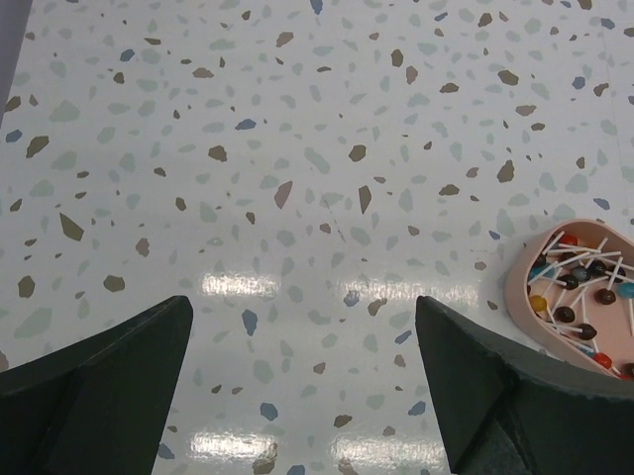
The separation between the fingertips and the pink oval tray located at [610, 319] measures 31.0 centimetres.
